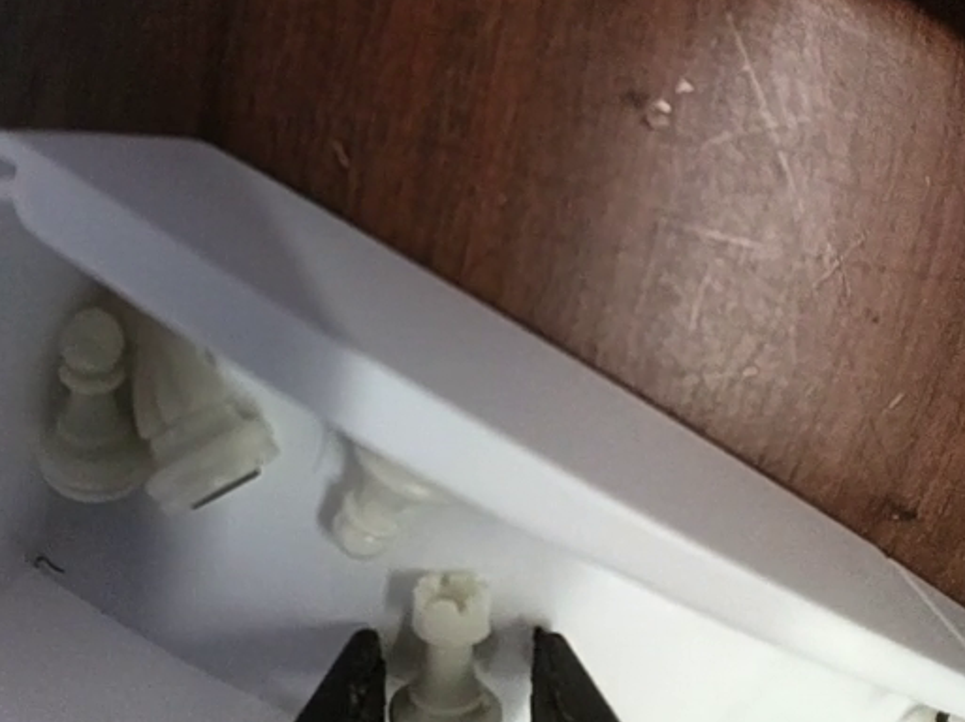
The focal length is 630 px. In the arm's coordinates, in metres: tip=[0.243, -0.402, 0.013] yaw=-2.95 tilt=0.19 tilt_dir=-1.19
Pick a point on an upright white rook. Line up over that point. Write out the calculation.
Upright white rook: pixel (444, 681)
Spot straight below the gripper: (460, 660)
Offset right in the image ≈ -0.001 m
Offset up in the image ≈ 0.003 m
Image right, in the arm's axes = (cos(yaw), sin(yaw)) = (cos(-2.95), sin(-2.95)) = (-0.982, -0.190)
Image up, in the arm's axes = (-sin(yaw), cos(yaw)) = (0.190, -0.982)
Move = offset right · image right + offset up · image up = -0.001 · (-0.982, -0.190) + 0.003 · (0.190, -0.982) = (0.002, -0.003) m
New position = tip + move = (0.243, -0.402) + (0.002, -0.003) = (0.245, -0.405) m
Distance to move = √(0.002² + (-0.003)²) = 0.004 m
Lined up already (within 0.02 m)? 0.004 < 0.02, so yes
